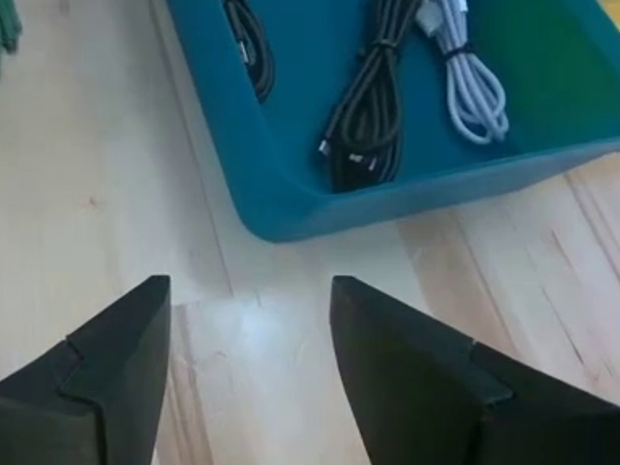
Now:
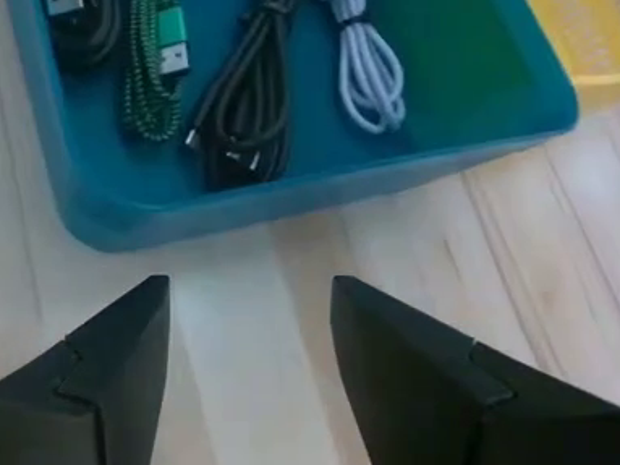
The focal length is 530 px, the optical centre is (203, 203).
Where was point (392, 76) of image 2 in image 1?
[495, 96]
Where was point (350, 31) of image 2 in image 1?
[455, 60]
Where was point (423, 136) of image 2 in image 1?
[524, 141]
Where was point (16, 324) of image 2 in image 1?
[214, 295]
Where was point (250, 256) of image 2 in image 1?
[382, 246]
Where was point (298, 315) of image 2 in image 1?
[426, 293]
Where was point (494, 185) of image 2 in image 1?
[598, 184]
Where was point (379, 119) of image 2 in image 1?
[485, 132]
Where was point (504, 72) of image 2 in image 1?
[597, 84]
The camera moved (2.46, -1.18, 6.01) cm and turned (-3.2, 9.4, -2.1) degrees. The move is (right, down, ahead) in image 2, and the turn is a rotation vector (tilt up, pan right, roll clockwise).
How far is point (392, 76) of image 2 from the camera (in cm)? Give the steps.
In image 1: (495, 96)
Lens distortion: small
Without the rotation = (495, 96) rotated by (3.2, -9.4, 2.1) degrees = (397, 82)
Parallax in y = 82 - 76 = 6 px, too small to triangulate
Depth by eye ≈ 24.3 cm
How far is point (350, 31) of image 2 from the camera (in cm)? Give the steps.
In image 1: (455, 60)
Lens distortion: small
Without the rotation = (455, 60) rotated by (3.2, -9.4, 2.1) degrees = (364, 45)
Parallax in x = 364 - 350 = 14 px
Pixels from centre = 364 - 203 = 161 px
Depth = (focal length × move right - pixels from centre × move ahead) / parallax = (530 × 2.46 - 161 × 6.01) / 14 = (1303.8 - 967.61) / 14 = 336.19 / 14 = 24.0 cm
